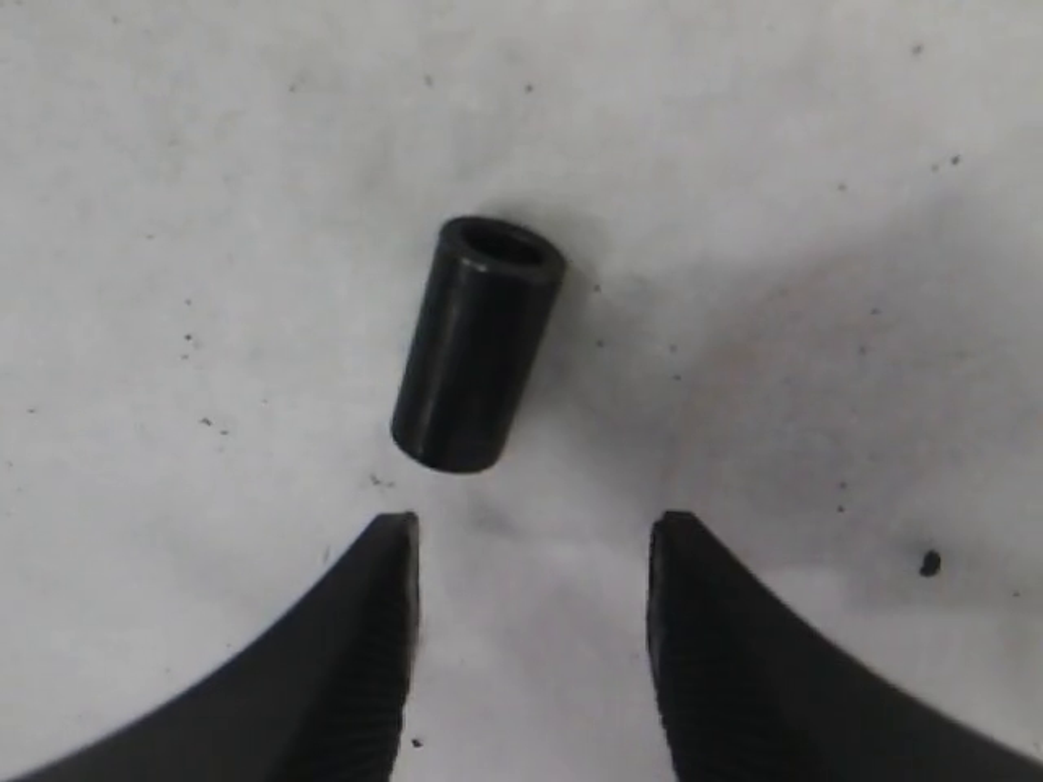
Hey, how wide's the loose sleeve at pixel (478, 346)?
0.018 m
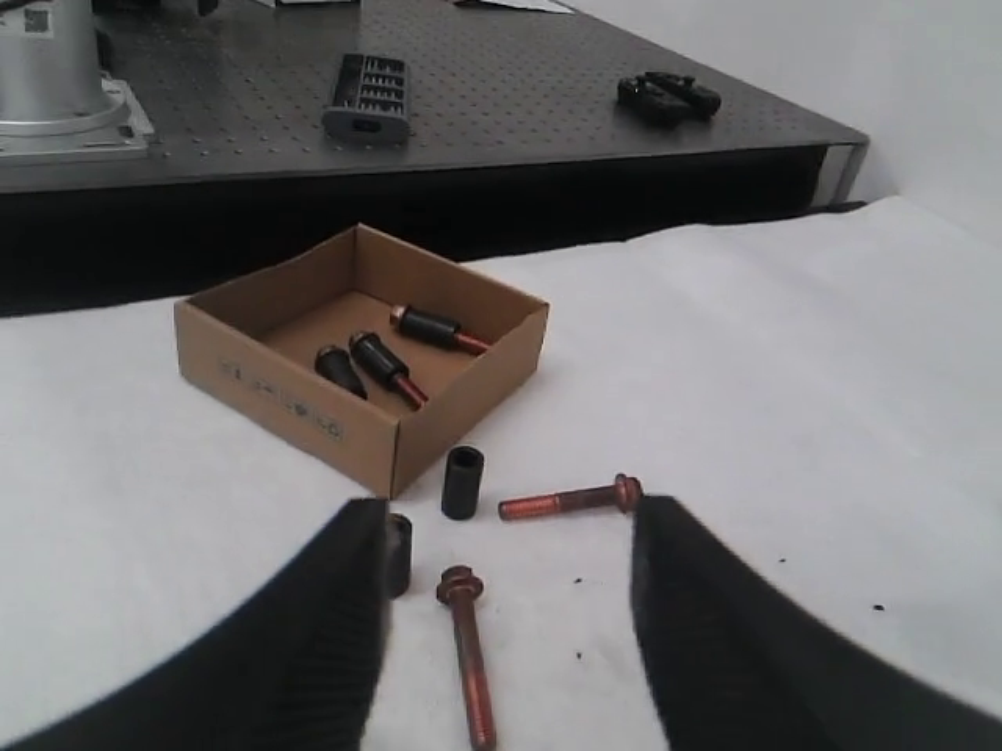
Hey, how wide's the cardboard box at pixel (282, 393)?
0.158 m
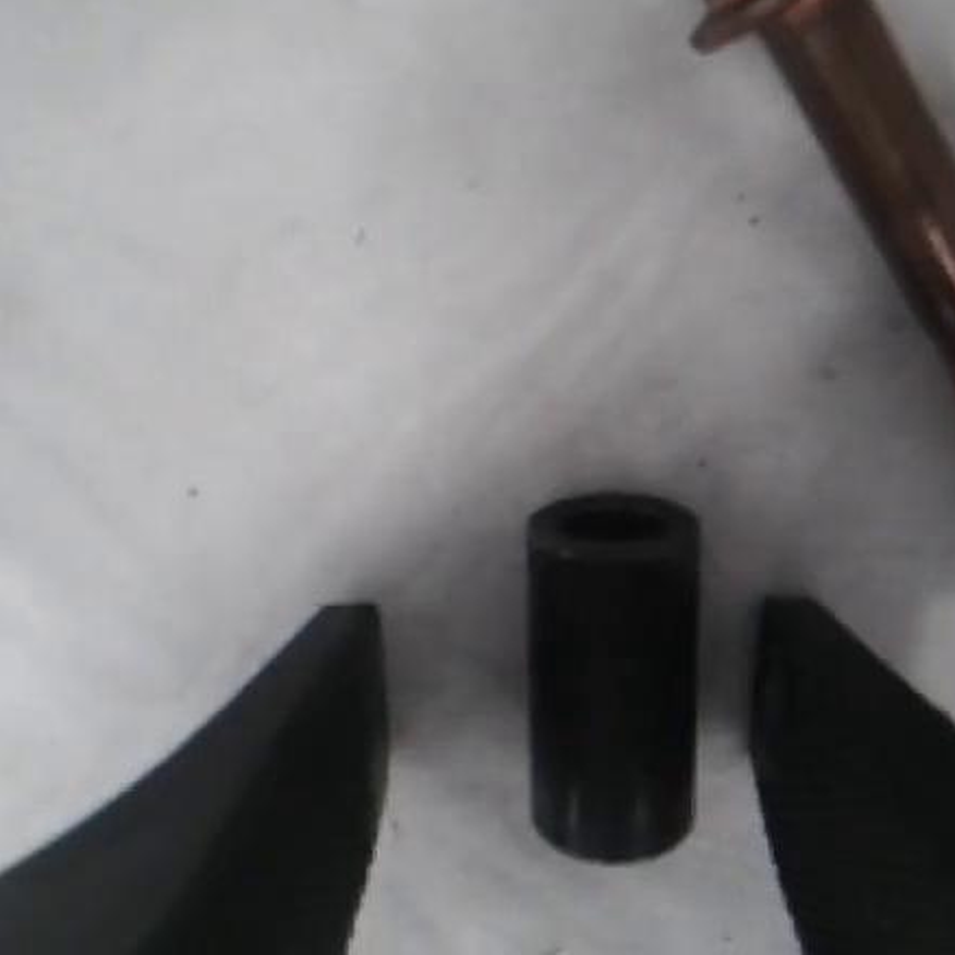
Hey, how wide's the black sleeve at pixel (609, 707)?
0.017 m
